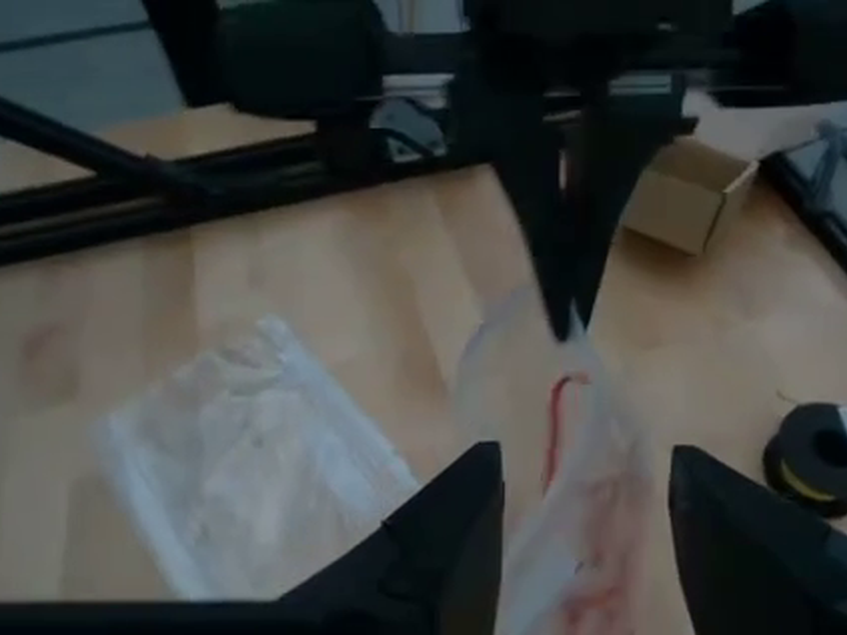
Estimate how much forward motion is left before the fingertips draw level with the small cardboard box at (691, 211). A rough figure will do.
about 16 in
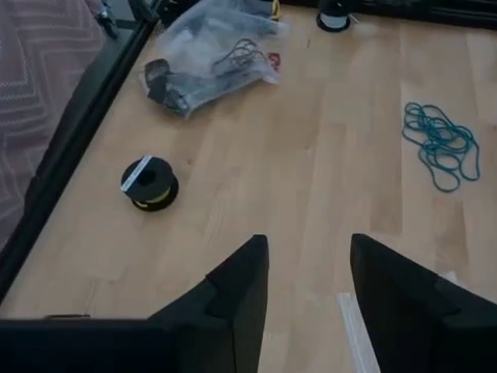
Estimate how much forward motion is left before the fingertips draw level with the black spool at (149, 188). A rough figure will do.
about 12 in
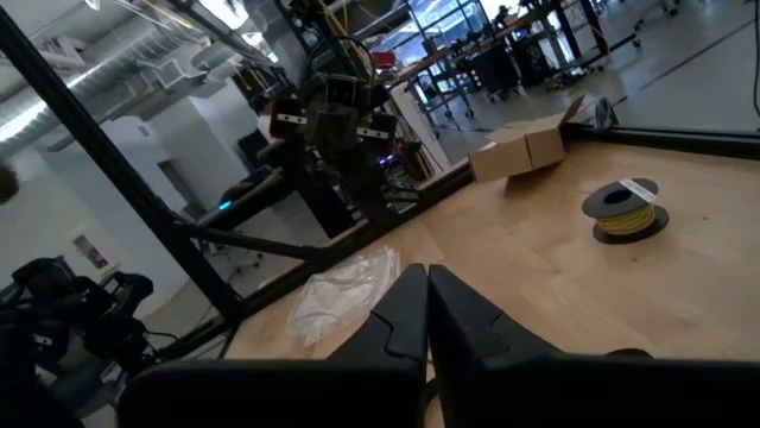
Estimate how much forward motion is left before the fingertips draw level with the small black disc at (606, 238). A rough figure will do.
about 10 in
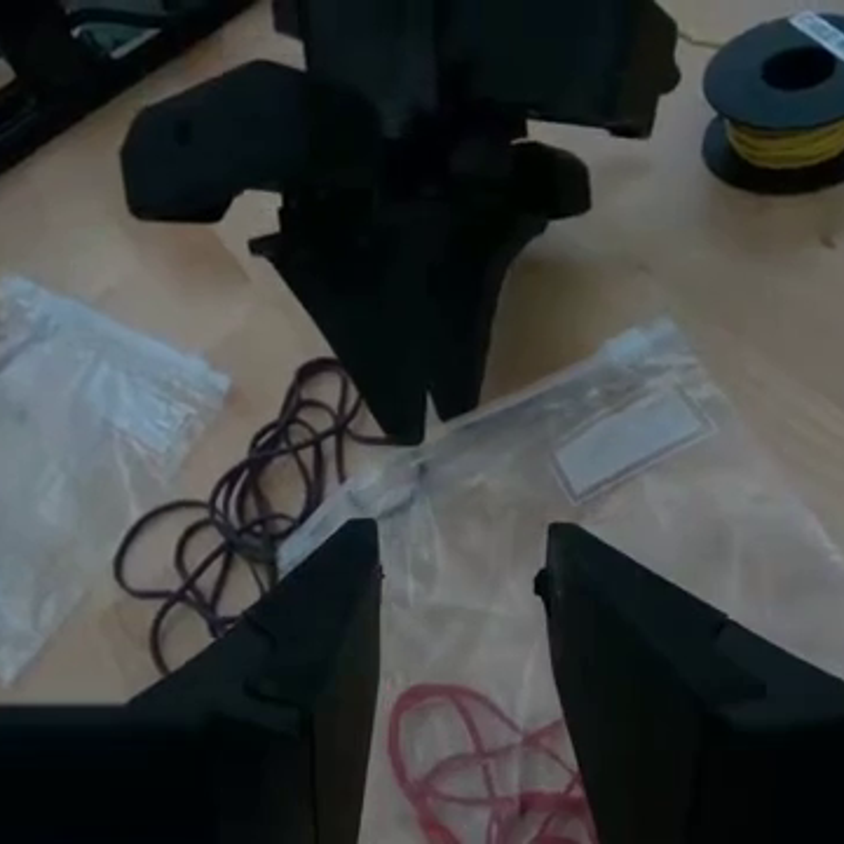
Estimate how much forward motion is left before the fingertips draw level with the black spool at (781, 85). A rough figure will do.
about 9 in
